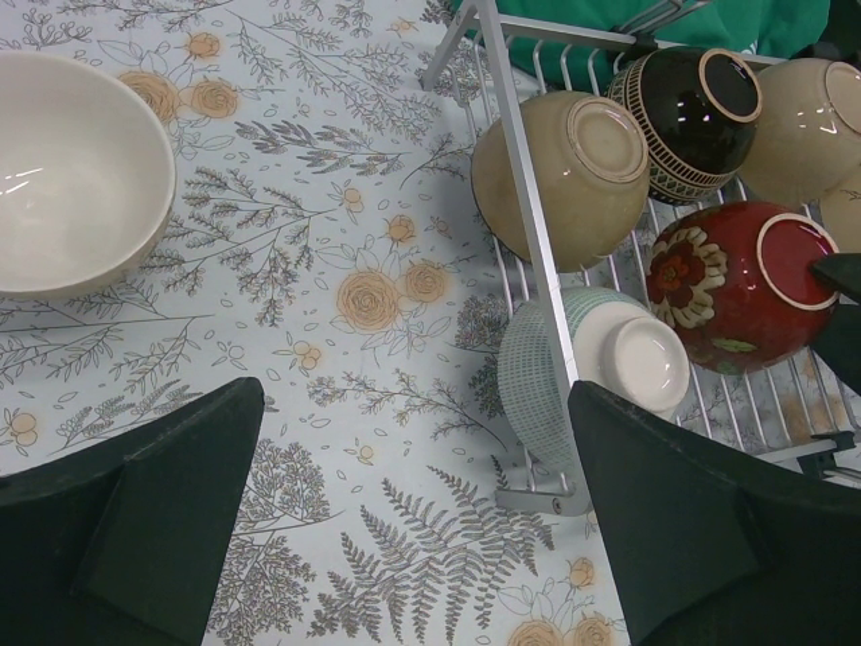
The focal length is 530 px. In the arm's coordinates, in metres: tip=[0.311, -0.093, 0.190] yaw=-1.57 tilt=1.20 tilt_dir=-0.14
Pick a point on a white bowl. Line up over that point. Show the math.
White bowl: pixel (67, 162)
Spot straight below the gripper: (317, 440)
Offset right in the image ~ -0.145 m
Offset up in the image ~ 0.139 m
Image right, in the arm's axes = (cos(yaw), sin(yaw)) = (cos(-1.57), sin(-1.57)) = (0.001, -1.000)
Image up, in the arm's axes = (-sin(yaw), cos(yaw)) = (1.000, 0.001)
Move = offset right * image right + offset up * image up = -0.145 * (0.001, -1.000) + 0.139 * (1.000, 0.001) = (0.139, 0.145) m
New position = tip + move = (0.311, -0.093) + (0.139, 0.145) = (0.450, 0.052) m
Length of the move = sqrt(0.139**2 + 0.145**2) = 0.201 m
Lined up to begin with (within 0.02 m)? 0.201 >= 0.02, so no
